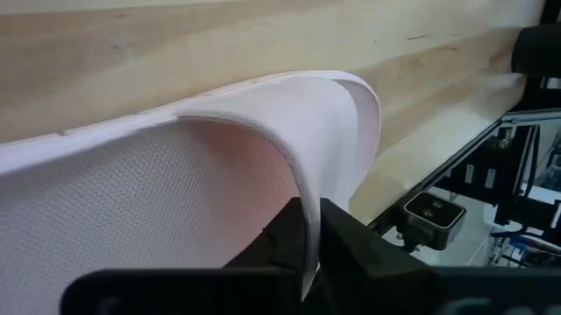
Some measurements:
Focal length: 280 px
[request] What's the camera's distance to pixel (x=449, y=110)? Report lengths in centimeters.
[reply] That's 33.9 cm.
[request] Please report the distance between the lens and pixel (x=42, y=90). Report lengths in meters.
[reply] It's roughly 0.101 m from the lens.
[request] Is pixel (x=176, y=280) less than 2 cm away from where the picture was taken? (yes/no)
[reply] no
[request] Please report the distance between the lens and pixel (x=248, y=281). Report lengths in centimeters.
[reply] Roughly 3.5 cm from the viewpoint.
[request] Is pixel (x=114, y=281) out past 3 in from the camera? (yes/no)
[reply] no
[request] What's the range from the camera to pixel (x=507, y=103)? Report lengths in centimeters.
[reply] That's 50.2 cm.
